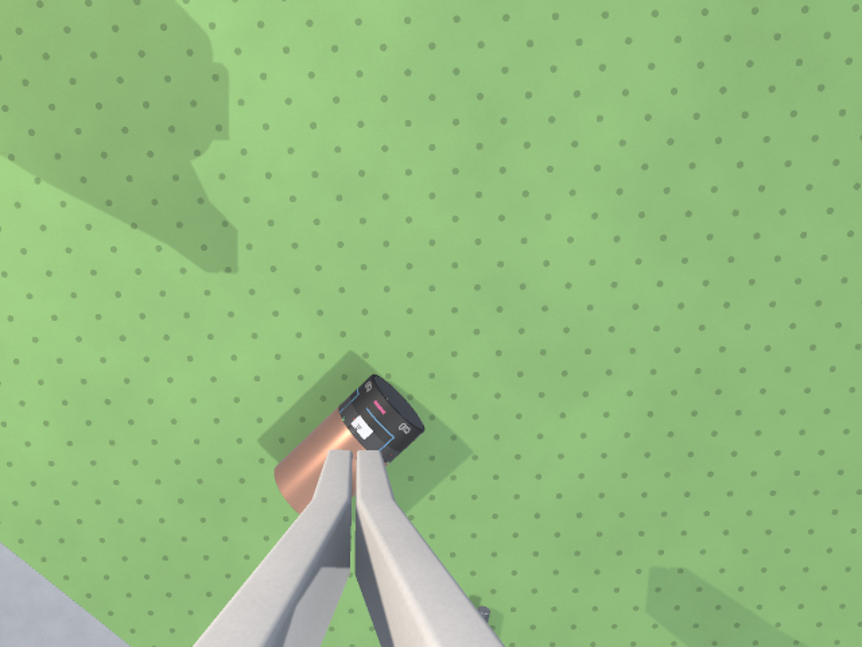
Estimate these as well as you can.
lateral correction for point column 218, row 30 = left
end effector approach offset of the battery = 9.3 cm
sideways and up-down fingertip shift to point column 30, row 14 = 13.4 cm left, 14.9 cm up
